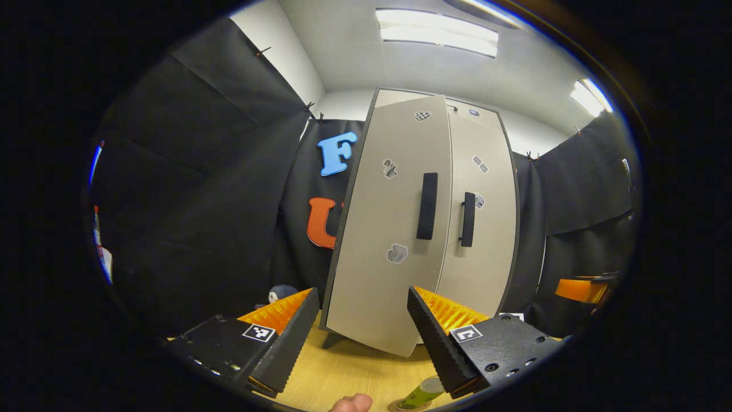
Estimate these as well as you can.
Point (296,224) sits 93.4 cm from the camera.
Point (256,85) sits 55.8 cm from the camera.
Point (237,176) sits 62.6 cm from the camera.
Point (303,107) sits 98.4 cm from the camera.
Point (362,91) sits 171.3 cm from the camera.
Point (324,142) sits 106.9 cm from the camera.
